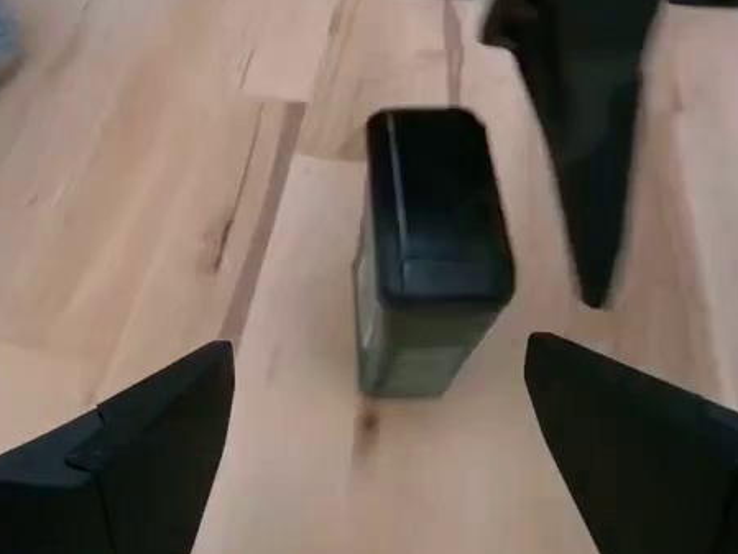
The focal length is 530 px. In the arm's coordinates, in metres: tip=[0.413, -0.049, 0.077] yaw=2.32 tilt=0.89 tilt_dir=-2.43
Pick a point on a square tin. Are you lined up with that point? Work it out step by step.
Square tin: at (429, 250)
Where the gripper would land if lowered vertically: (351, 452)
Offset right in the image ≈ 0.012 m
Offset up in the image ≈ 0.024 m
Image right, in the arm's axes = (cos(yaw), sin(yaw)) = (cos(2.32), sin(2.32)) = (-0.681, 0.732)
Image up, in the arm's axes = (-sin(yaw), cos(yaw)) = (-0.732, -0.681)
Move = offset right × image right + offset up × image up = 0.012 × (-0.681, 0.732) + 0.024 × (-0.732, -0.681) = (-0.026, -0.008) m
Target = tip + move = (0.413, -0.049) + (-0.026, -0.008) = (0.387, -0.057) m
Distance to move = √((-0.026)² + (-0.008)²) = 0.027 m
Lined up (within 0.02 m)? 0.027 ≥ 0.02, so no
